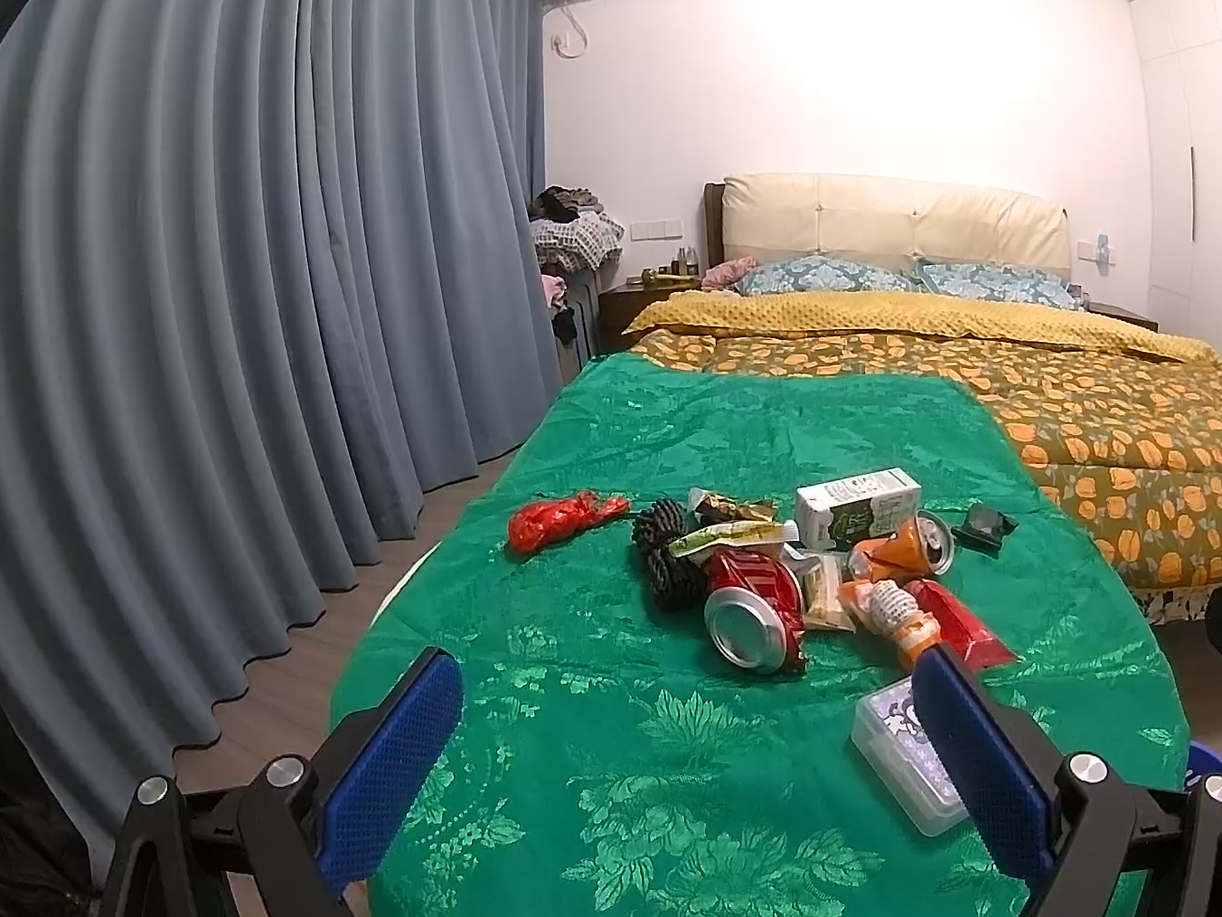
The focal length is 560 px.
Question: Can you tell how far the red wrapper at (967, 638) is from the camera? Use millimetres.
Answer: It's roughly 313 mm from the lens.

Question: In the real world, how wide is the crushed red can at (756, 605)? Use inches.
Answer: 2.6 in

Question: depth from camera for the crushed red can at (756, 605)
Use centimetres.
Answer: 34.4 cm, roughly.

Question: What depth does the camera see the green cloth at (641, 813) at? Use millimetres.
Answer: The depth is 270 mm.

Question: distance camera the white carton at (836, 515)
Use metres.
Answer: Its depth is about 0.471 m.

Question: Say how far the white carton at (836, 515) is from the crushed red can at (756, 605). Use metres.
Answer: Roughly 0.162 m in a straight line.

